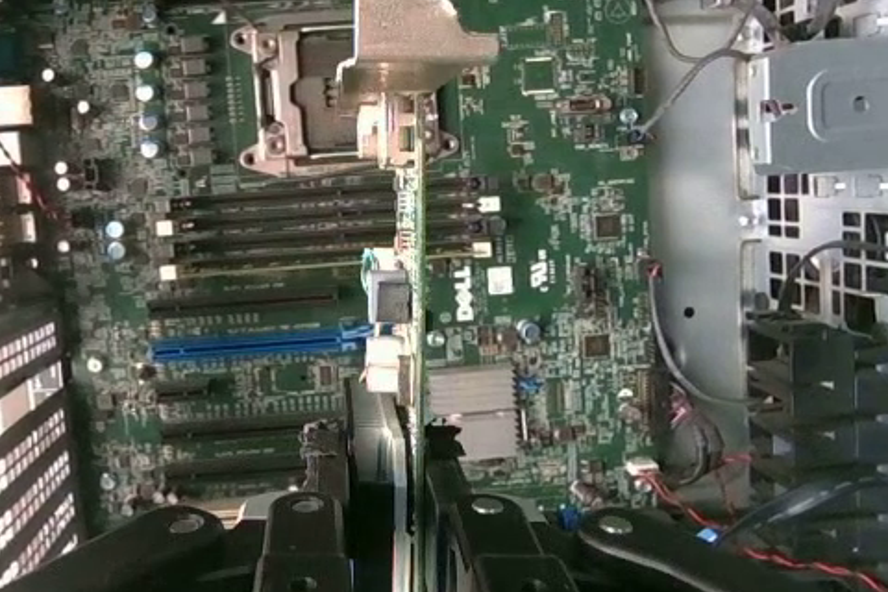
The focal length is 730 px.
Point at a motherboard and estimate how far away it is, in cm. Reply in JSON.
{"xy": [178, 37], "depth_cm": 34.0}
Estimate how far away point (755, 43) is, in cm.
35.7
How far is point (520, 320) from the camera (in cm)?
35.4
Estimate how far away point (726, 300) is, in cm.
37.1
